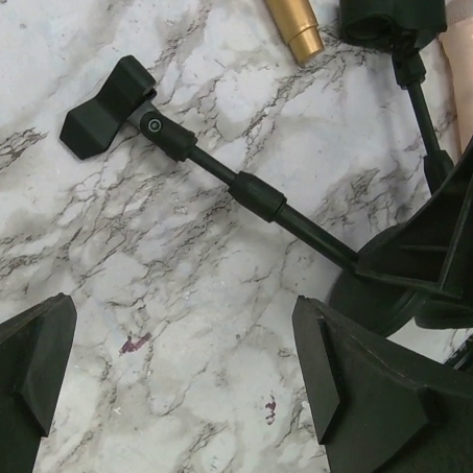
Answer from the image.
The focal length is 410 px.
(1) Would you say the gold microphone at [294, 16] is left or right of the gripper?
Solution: right
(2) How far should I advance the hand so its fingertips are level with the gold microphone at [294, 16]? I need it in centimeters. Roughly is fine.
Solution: 30 cm
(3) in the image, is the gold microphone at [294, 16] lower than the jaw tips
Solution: no
